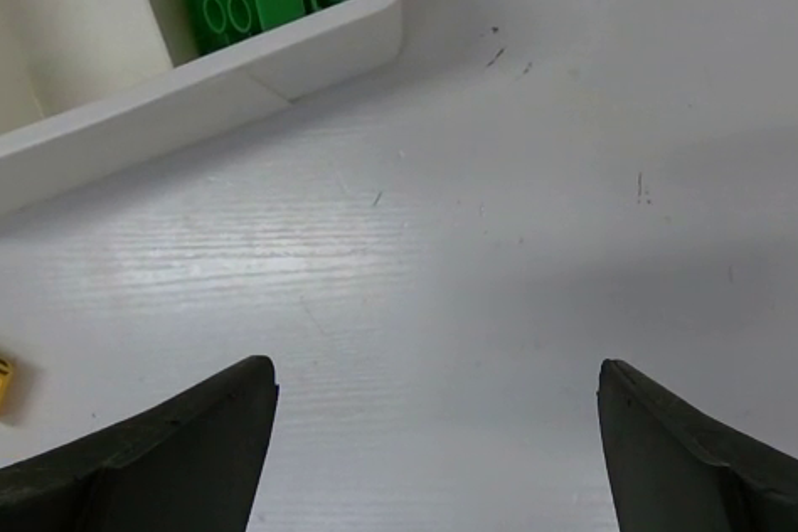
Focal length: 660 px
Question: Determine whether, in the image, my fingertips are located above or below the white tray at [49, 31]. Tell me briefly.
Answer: In the image, the fingertips are below the white tray at [49, 31].

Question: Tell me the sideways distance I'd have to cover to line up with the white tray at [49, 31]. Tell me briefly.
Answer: 17.8 cm left, roughly.

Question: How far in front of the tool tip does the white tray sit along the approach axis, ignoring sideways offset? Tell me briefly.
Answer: 19.2 cm ahead.

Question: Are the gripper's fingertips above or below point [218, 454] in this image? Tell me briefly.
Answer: The gripper's fingertips appear above point [218, 454] in the image.

